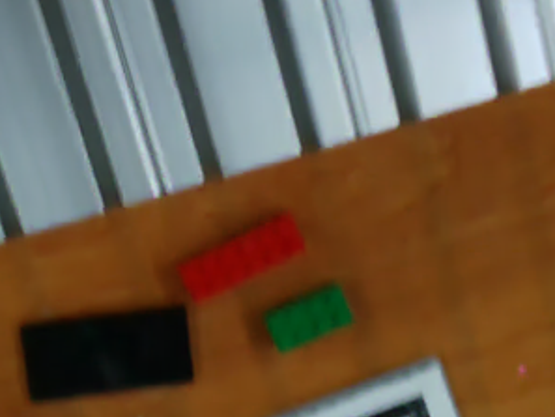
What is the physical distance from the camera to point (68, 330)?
31.7 cm

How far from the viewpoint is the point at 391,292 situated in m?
0.344

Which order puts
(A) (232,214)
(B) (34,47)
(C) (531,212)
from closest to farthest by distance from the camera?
1. (B) (34,47)
2. (A) (232,214)
3. (C) (531,212)

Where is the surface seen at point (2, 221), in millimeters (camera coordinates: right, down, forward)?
(-104, 5, 313)

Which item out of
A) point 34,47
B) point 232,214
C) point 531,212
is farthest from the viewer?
point 531,212

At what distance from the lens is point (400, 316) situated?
34.6 cm

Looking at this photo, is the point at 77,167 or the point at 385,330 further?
the point at 385,330

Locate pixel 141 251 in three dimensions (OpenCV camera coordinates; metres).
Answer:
(-0.053, 0.017, 0.323)

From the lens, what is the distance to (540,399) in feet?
1.188

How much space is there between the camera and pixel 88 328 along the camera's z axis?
12.53 inches

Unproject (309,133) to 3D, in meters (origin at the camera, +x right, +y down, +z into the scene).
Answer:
(0.012, -0.029, 0.329)

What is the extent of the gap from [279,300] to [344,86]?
0.087m

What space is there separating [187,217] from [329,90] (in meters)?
0.073

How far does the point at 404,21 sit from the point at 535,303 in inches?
4.98

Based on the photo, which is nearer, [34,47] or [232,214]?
[34,47]

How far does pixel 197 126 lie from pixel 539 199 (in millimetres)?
140

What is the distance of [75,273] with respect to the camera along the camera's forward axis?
1.050 ft

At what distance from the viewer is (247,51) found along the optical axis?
1.053 ft

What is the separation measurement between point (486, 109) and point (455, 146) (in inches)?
0.74

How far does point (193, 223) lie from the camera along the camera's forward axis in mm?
325

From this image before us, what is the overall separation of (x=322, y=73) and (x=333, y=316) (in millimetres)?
94

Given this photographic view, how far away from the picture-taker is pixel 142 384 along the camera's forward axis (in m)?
0.325

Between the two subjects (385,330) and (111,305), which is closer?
(111,305)
